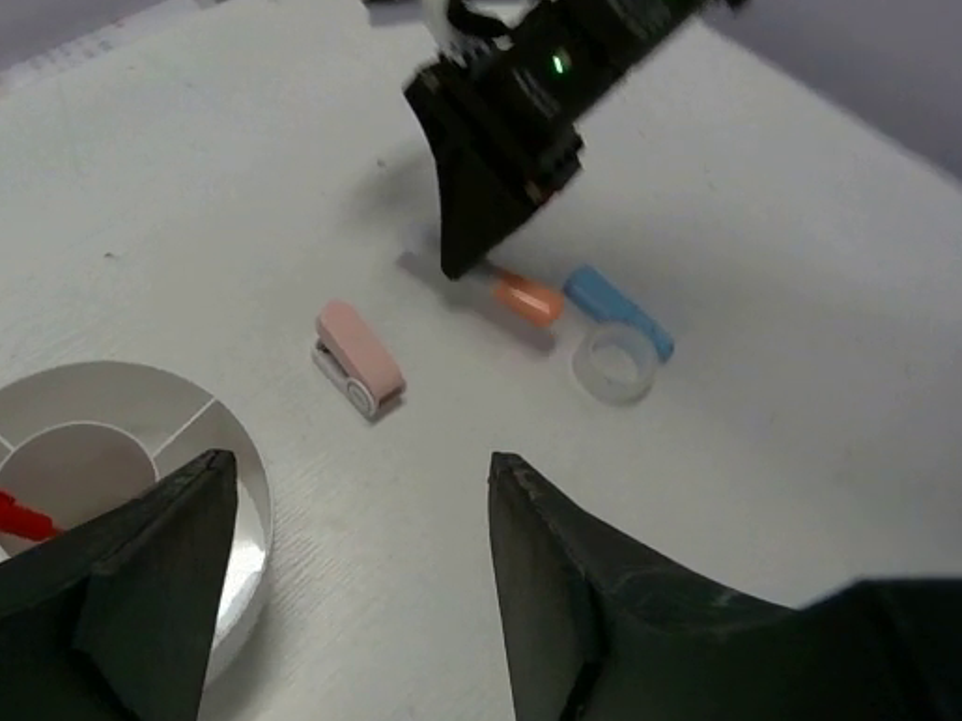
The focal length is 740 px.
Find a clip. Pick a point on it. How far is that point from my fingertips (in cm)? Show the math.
Where the fingertips would meet: pixel (359, 468), depth ~ 14.9 cm
Clip: pixel (352, 355), depth ~ 41.7 cm
Ahead = object depth - fingertip depth = 41.7 - 14.9 = 26.8 cm
Right of the fingertips ~ -1.4 cm
Down from the fingertips ~ -3.4 cm
Distance = sqrt(ahead**2 + right**2 + down**2) = sqrt(26.8**2 + (-1.4)**2 + (-3.4)**2) = 27.1 cm
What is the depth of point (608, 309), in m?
0.491
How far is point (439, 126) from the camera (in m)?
0.399
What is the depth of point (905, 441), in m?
0.483
